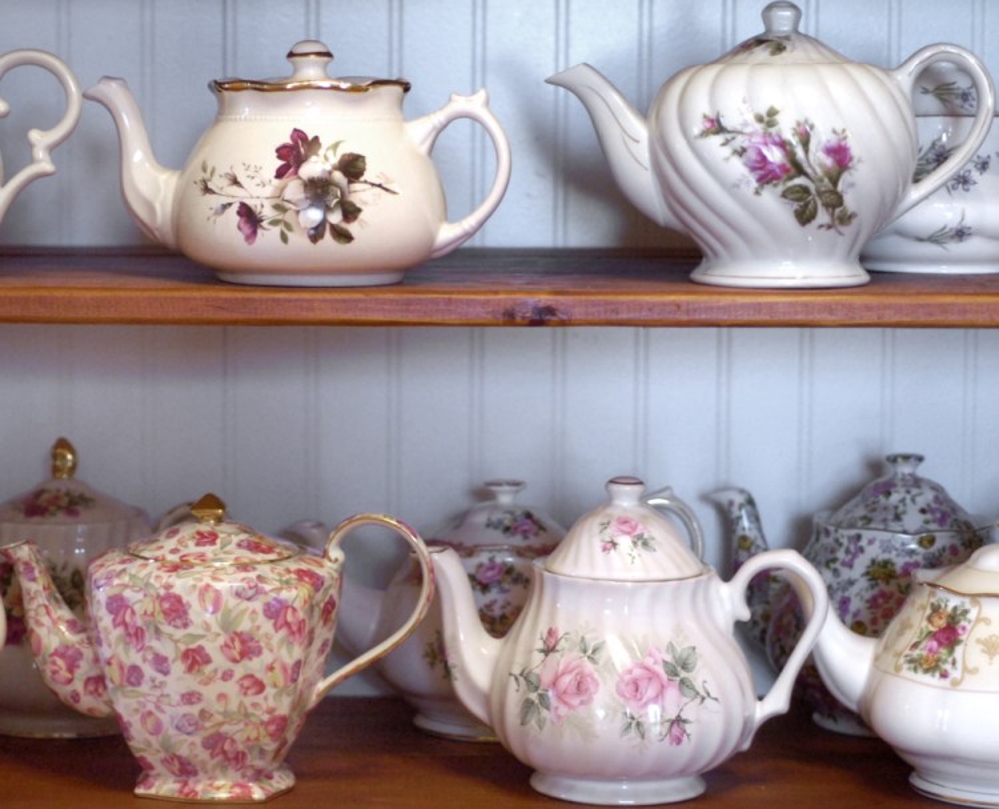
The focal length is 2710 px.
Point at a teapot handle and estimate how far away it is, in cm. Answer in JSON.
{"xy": [408, 623], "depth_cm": 157.5}
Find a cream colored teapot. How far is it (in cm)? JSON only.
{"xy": [304, 176], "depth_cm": 147.1}
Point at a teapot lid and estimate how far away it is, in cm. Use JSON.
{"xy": [308, 75], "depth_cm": 150.7}
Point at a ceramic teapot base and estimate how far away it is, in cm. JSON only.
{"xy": [312, 279], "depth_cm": 149.4}
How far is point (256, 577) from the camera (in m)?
1.518
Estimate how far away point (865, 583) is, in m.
1.664
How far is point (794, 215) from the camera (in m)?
1.493
